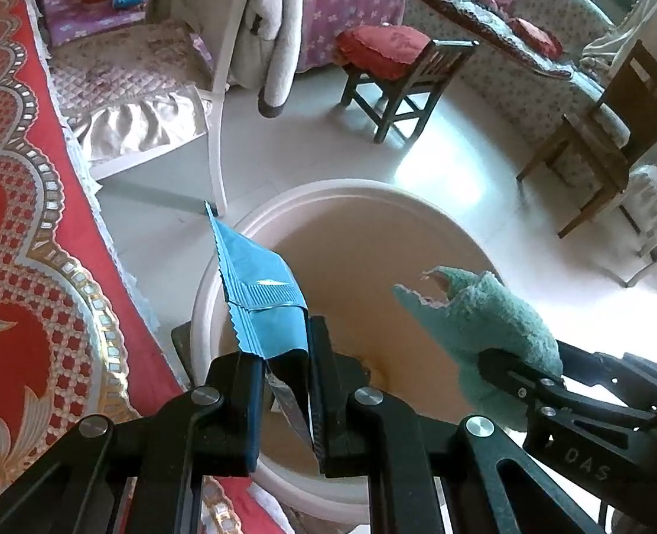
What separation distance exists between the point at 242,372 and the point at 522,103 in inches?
83.68

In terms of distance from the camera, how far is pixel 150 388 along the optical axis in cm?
16.1

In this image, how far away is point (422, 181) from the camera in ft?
4.507

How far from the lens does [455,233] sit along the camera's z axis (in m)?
0.318

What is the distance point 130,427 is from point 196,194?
3.566 feet

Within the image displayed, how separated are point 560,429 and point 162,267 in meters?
0.994

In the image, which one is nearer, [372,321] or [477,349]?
[477,349]

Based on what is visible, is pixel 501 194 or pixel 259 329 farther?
pixel 501 194

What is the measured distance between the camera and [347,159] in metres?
1.299

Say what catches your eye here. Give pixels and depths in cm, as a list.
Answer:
- blue foil wrapper (259,292): 11.3 cm
- cream plastic bin (324,204): 30.2 cm

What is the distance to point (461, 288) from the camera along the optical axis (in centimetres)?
17.6

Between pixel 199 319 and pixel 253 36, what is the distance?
1.849 feet

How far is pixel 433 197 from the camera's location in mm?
1347

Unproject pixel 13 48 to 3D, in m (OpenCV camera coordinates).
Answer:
(-0.327, -0.229, 0.221)

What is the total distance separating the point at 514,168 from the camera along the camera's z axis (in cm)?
161.0

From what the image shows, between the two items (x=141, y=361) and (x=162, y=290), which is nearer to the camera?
(x=141, y=361)

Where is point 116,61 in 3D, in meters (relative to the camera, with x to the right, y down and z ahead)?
(-0.460, -0.456, 0.613)

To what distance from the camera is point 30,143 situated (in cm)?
18.7
